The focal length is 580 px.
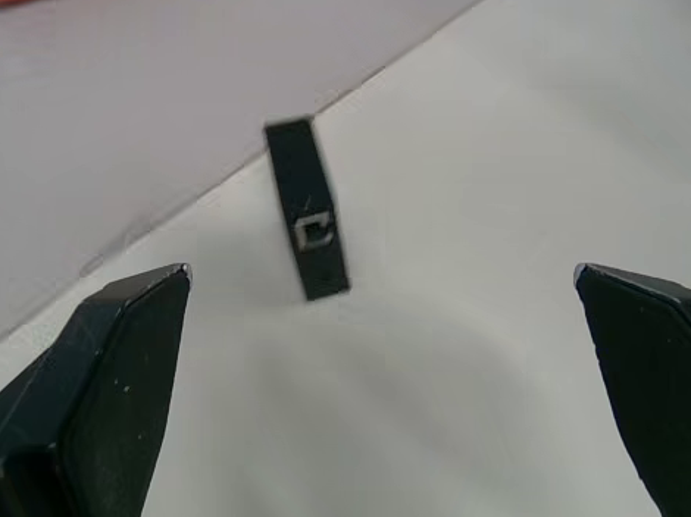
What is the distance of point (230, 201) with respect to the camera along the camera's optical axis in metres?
0.267

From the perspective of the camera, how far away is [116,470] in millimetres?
69

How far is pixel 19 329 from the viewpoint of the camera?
9.58 inches

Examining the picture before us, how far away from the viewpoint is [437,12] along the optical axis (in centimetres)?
32.6

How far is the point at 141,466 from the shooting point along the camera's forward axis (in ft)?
0.251

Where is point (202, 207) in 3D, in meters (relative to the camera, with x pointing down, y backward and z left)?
(-0.024, -0.268, 0.066)

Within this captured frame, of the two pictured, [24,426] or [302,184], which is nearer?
[24,426]

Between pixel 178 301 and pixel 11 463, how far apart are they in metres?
0.042

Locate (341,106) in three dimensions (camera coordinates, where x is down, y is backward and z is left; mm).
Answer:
(-77, -294, 2)

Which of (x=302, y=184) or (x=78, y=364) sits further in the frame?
(x=302, y=184)

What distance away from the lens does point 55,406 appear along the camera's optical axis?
6.0cm

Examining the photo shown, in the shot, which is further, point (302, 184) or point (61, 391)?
point (302, 184)

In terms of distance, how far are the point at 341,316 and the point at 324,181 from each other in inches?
2.27

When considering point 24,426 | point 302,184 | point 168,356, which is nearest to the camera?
point 24,426

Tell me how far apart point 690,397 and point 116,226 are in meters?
0.250

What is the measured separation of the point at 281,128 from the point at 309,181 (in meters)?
0.029

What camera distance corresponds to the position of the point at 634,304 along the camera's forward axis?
85mm

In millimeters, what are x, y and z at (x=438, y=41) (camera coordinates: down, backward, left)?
(-117, -311, -50)

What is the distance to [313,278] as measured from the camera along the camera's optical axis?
0.684ft

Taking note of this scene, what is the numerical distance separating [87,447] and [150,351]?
20mm

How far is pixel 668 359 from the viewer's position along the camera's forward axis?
77mm

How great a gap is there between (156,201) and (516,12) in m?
0.217

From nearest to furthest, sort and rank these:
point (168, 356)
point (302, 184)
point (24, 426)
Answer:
point (24, 426)
point (168, 356)
point (302, 184)
